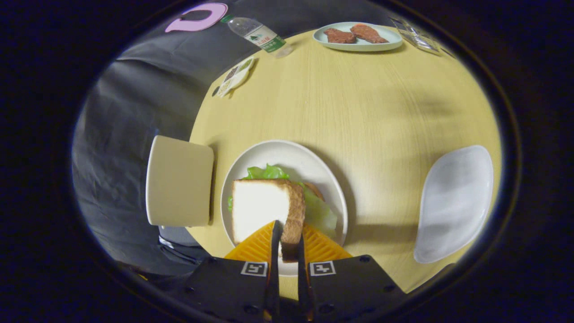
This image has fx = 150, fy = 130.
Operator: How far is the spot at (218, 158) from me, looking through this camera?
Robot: 13.0 in
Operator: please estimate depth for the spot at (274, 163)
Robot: 8.4 in
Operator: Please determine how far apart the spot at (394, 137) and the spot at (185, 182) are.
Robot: 15.0 in
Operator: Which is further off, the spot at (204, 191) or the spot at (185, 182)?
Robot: the spot at (204, 191)
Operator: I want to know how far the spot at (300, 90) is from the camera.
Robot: 8.9 in
